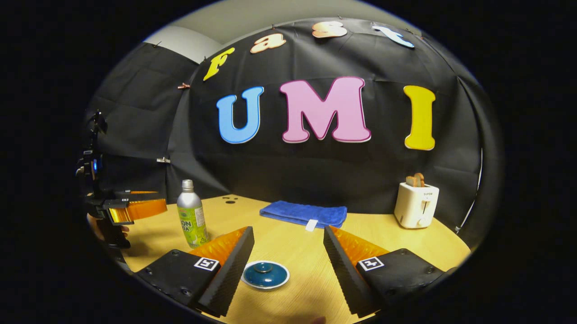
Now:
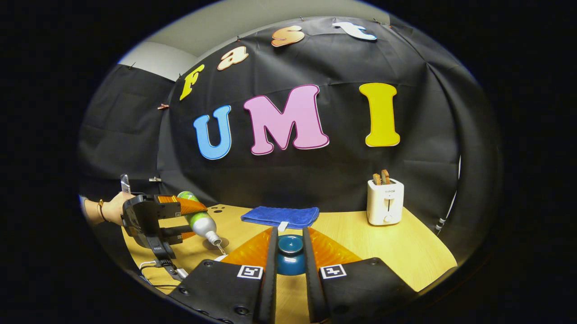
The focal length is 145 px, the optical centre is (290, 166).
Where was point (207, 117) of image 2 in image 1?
[234, 97]
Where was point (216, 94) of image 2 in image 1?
[246, 76]
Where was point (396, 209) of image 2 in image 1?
[429, 213]
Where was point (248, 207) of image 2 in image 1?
[265, 200]
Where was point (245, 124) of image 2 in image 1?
[278, 109]
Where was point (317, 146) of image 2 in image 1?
[357, 140]
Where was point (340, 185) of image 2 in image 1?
[374, 184]
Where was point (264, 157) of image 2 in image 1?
[295, 146]
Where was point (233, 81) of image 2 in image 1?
[268, 64]
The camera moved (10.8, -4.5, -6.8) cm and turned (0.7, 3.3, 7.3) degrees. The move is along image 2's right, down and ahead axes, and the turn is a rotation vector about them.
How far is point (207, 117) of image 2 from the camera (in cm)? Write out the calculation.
Match in image 1: (234, 97)
Lens distortion: too large to triangulate
Estimated depth ~ 80.0 cm
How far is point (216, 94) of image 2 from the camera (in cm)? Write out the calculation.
Match in image 1: (246, 76)
Lens distortion: too large to triangulate
Estimated depth ~ 77.2 cm
